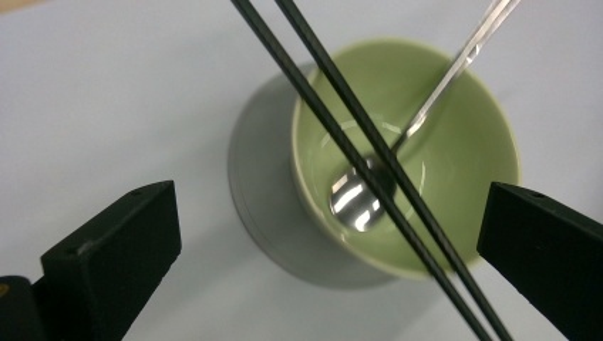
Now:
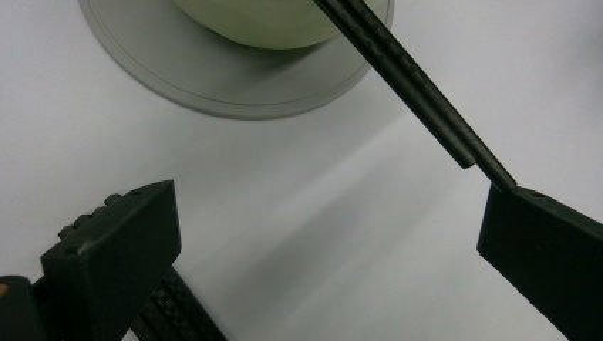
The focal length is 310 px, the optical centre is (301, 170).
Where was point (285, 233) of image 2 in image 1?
out of view
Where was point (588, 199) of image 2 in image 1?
out of view
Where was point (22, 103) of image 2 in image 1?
[192, 277]
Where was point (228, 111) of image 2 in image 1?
[335, 286]
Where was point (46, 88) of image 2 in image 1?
[208, 265]
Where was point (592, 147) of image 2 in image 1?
out of view
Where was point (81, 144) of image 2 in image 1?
[231, 311]
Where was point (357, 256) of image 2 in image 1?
out of view
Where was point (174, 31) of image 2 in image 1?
[298, 220]
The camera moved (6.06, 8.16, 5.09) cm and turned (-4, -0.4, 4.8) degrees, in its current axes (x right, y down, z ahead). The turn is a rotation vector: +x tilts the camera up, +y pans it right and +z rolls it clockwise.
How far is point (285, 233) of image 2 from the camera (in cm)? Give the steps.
Match in image 1: out of view, so can't triangulate
Estimated depth ≈ 13.8 cm
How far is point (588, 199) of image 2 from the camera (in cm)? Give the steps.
Match in image 1: out of view, so can't triangulate
Estimated depth ≈ 17.5 cm
